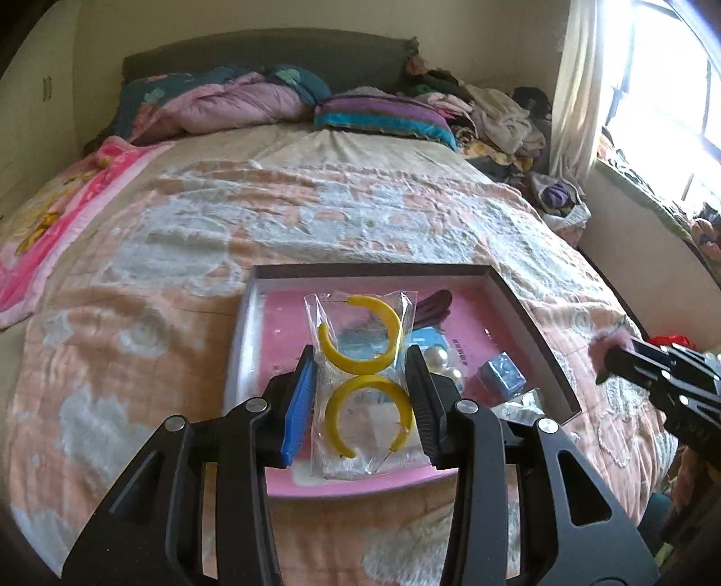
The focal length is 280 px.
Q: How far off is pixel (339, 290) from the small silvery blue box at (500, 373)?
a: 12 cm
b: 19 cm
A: b
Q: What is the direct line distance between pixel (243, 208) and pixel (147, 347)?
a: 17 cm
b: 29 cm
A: b
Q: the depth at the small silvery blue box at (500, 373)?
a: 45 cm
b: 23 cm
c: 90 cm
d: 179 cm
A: b
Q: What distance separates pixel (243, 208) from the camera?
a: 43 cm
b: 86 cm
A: a
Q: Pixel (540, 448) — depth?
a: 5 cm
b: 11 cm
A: a
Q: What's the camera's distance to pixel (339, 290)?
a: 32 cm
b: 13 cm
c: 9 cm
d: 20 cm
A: a
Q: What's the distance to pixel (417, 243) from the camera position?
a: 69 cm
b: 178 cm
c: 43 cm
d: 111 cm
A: c
